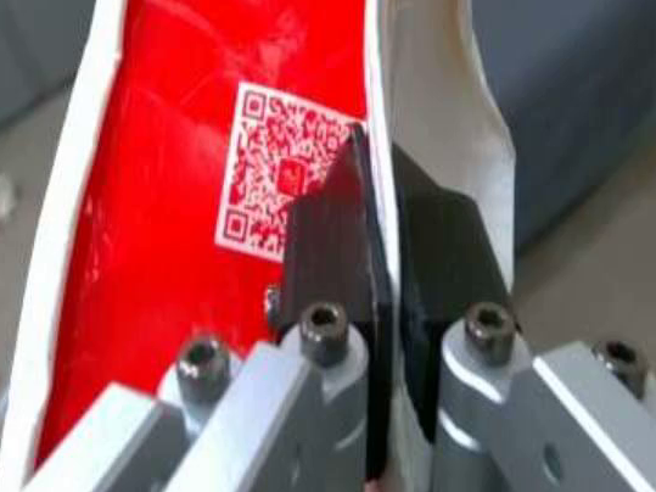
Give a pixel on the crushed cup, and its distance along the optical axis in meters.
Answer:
[229,60], 0.152 meters

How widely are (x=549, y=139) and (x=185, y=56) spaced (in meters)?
0.745

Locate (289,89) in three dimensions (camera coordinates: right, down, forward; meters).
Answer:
(-0.010, -0.030, 0.151)

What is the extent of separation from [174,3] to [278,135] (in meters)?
0.039

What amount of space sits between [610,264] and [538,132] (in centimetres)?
25.5

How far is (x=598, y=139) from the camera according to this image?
0.865m

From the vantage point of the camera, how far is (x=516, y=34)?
2.755ft

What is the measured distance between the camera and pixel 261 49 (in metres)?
0.153

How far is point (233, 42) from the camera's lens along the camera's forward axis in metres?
0.153

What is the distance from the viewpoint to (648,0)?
825 millimetres

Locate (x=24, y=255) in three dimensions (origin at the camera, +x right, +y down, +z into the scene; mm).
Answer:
(-738, 16, 1452)

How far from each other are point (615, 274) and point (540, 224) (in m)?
0.148

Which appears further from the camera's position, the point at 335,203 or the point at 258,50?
the point at 258,50

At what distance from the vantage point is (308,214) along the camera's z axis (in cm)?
12.0

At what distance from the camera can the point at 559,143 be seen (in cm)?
82.0

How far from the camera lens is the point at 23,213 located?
1568mm
